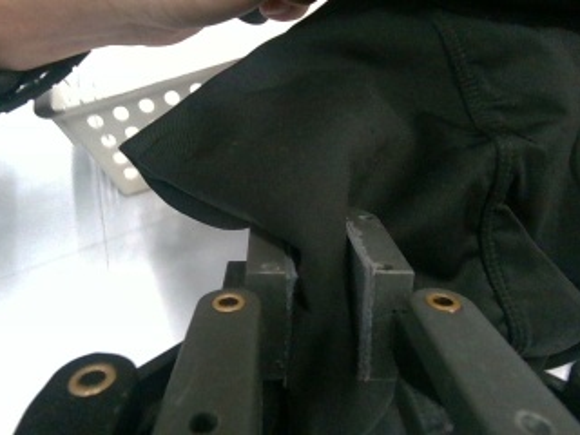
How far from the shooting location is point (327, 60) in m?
0.11

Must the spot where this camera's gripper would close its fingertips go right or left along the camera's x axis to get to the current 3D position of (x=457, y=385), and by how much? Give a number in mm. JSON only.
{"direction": "right", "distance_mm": 18}

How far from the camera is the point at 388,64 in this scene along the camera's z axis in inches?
4.57

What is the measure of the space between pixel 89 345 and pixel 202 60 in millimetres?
243

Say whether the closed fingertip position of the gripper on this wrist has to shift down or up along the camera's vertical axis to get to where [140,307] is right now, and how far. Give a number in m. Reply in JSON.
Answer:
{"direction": "down", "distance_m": 0.043}

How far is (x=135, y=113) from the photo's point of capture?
21.6 centimetres

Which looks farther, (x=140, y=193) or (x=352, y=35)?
(x=140, y=193)

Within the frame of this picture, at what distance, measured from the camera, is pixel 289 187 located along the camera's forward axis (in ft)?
0.29

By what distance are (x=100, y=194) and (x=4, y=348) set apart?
11.3 centimetres

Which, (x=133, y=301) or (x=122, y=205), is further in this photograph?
(x=122, y=205)

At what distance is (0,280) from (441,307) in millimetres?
276

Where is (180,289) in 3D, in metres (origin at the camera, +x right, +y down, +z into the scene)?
(-0.064, 0.042, 0.226)

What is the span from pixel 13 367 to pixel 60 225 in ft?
0.31

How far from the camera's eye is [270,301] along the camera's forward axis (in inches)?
2.98

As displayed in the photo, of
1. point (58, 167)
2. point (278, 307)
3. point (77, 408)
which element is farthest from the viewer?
point (58, 167)

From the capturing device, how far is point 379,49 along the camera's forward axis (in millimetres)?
115

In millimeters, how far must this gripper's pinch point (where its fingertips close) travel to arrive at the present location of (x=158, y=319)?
139

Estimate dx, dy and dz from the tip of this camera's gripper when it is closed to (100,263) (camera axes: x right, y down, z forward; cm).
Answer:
(-12.4, 2.1, 13.0)

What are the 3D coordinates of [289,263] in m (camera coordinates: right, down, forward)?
(0.000, 0.009, 0.080)

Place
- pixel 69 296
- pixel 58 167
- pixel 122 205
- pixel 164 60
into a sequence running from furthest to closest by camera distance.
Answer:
pixel 164 60
pixel 58 167
pixel 122 205
pixel 69 296

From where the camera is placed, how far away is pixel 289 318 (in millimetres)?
76

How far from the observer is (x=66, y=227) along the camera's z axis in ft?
0.86

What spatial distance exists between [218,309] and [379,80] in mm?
82

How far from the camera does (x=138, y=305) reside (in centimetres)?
22.3

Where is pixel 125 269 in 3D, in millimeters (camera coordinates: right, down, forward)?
(-101, 32, 238)

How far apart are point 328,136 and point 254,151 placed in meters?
0.02

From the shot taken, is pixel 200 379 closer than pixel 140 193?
Yes
